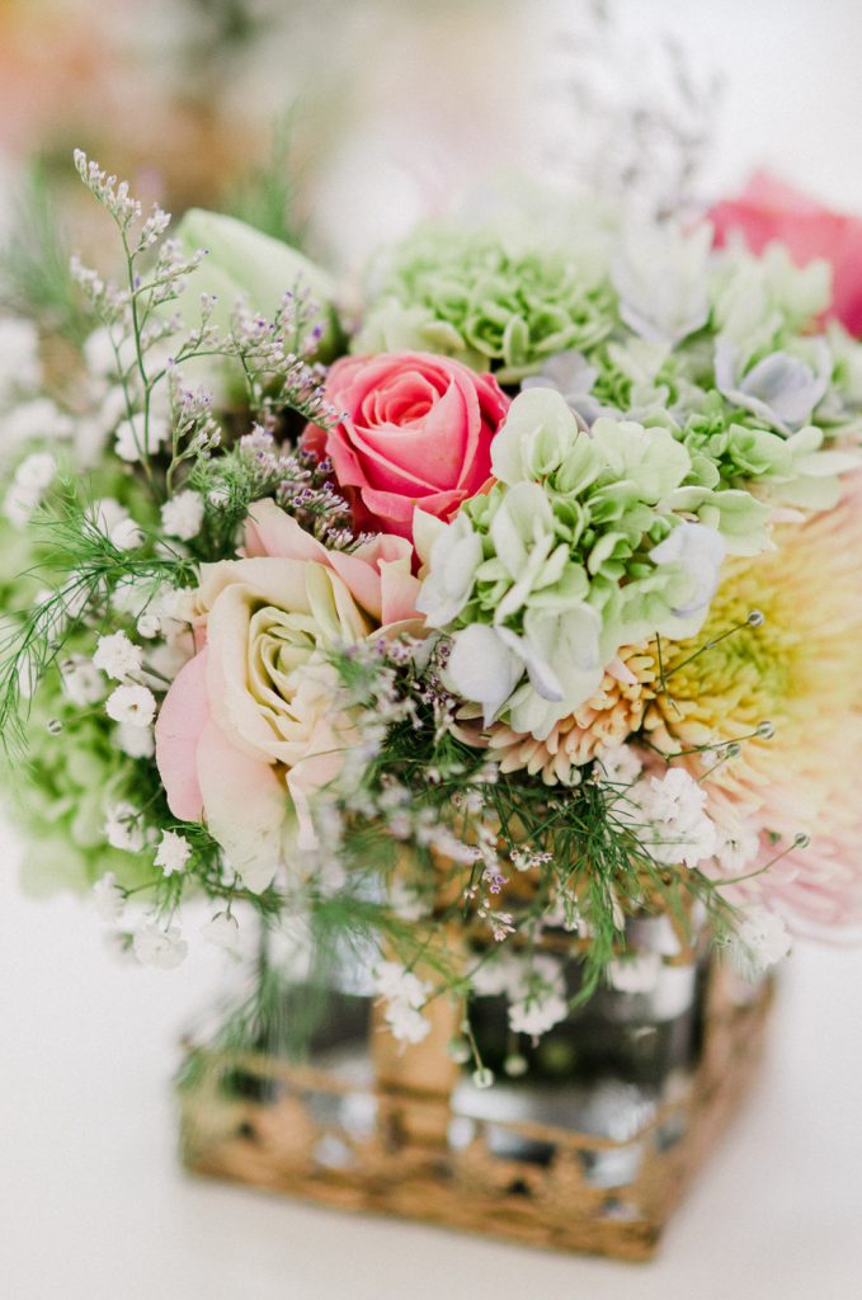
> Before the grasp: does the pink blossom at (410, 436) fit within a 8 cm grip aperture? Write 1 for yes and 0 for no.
1
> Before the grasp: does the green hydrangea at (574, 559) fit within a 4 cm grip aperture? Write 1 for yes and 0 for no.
0
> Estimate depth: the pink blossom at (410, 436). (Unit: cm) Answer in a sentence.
In this image, the depth of the pink blossom at (410, 436) is roughly 46 cm.
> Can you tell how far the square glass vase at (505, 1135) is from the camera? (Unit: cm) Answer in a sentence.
The camera is separated from the square glass vase at (505, 1135) by 55 cm.
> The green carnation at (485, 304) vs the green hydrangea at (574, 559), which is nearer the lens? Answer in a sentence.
Depth-wise, of the green carnation at (485, 304) and the green hydrangea at (574, 559), the nearer is the green hydrangea.
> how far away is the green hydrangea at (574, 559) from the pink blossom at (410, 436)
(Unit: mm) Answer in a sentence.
The pink blossom at (410, 436) and the green hydrangea at (574, 559) are 55 mm apart.
